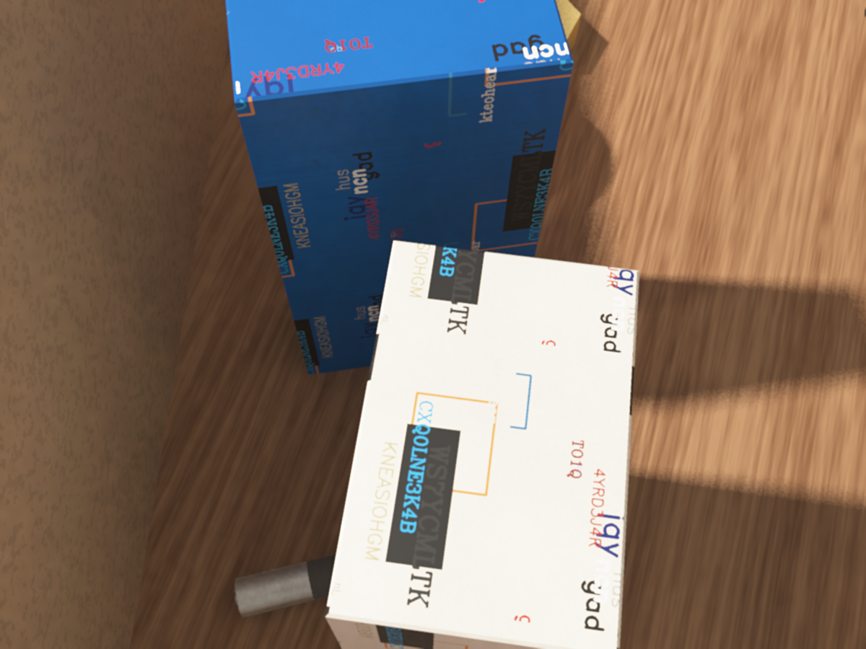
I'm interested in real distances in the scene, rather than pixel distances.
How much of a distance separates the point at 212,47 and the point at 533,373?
29.0 cm

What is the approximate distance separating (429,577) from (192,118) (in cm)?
27.4

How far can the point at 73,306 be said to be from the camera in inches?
11.56

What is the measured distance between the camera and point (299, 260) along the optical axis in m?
0.32

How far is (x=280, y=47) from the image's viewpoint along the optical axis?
0.26m

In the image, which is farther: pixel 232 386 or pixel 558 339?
pixel 232 386

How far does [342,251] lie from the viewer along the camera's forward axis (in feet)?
1.06

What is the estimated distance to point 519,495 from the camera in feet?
0.73

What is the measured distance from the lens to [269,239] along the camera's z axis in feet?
1.43

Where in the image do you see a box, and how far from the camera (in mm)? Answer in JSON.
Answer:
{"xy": [392, 141], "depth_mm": 274}

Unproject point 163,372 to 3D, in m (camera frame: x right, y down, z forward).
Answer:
(-0.107, 0.019, 0.391)

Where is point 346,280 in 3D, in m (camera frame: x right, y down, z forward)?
(-0.030, -0.015, 0.341)

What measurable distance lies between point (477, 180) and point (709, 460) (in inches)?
6.59

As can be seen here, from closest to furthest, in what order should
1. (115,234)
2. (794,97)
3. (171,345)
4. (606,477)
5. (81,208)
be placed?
1. (606,477)
2. (81,208)
3. (115,234)
4. (171,345)
5. (794,97)

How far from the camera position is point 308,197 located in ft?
0.96

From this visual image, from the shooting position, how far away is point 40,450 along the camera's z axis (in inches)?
10.71

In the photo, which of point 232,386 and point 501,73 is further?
point 232,386

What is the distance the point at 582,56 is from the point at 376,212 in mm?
223
